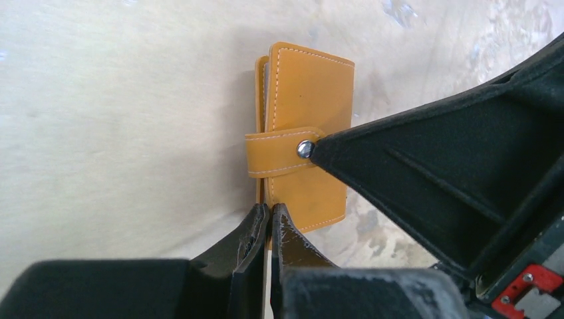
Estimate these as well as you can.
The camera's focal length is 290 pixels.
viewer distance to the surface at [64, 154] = 12.5 centimeters
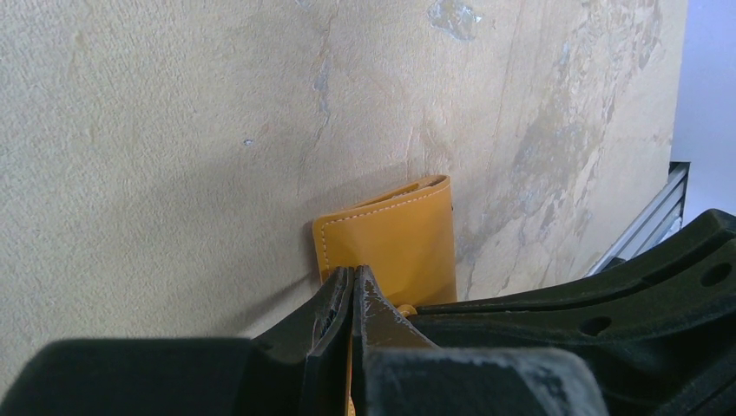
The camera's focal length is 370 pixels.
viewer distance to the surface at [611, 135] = 32.0 centimeters
